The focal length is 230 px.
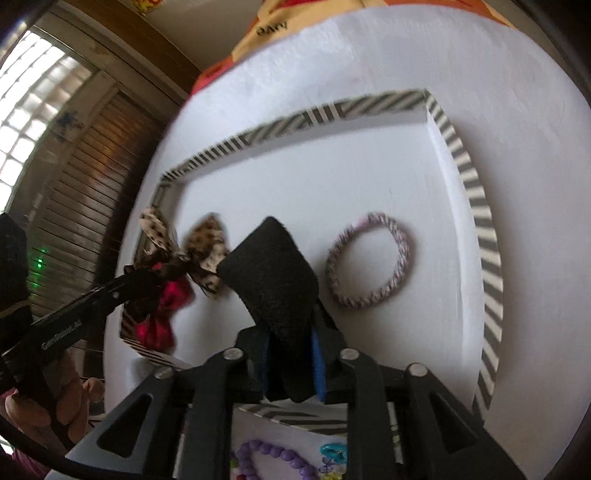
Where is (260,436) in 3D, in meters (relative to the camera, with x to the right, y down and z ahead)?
(-0.019, 0.140, 0.129)

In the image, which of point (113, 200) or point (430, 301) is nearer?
point (430, 301)

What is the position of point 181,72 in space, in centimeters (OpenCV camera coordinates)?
(-32.4, -56.2, 48.2)

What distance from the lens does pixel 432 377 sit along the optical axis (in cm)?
5.8

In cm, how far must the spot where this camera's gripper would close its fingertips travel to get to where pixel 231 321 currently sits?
6.9

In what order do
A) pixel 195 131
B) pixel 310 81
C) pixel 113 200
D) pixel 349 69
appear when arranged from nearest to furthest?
pixel 349 69 → pixel 310 81 → pixel 195 131 → pixel 113 200

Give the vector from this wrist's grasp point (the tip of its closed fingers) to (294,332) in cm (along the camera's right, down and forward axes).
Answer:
(0.3, -0.1, -3.3)

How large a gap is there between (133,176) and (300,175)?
49.5 centimetres

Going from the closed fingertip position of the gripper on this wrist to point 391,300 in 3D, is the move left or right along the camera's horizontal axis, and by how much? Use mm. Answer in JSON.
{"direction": "right", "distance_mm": 63}

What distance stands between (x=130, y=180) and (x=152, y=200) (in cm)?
30.4

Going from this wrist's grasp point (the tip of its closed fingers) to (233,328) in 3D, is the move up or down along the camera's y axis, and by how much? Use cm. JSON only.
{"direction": "down", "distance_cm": 2.5}

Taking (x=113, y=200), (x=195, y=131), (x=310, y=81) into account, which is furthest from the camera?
(x=113, y=200)

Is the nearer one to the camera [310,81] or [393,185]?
[393,185]

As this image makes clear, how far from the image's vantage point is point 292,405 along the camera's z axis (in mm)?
128

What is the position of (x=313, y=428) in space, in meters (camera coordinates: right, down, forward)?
(0.014, 0.089, 0.088)

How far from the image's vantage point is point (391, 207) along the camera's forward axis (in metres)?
0.143

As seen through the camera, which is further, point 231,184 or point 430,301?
point 231,184

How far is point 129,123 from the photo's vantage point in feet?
1.365

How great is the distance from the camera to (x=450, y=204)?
0.401ft

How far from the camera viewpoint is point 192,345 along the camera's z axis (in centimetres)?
18.9

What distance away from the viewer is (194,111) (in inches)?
12.18

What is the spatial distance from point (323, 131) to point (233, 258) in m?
0.148

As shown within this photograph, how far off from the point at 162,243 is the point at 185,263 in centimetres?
4.1

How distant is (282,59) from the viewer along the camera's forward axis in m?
0.222

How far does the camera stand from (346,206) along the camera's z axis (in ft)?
0.526

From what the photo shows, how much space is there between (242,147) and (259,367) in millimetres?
216

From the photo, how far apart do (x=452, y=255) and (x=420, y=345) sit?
0.192 ft
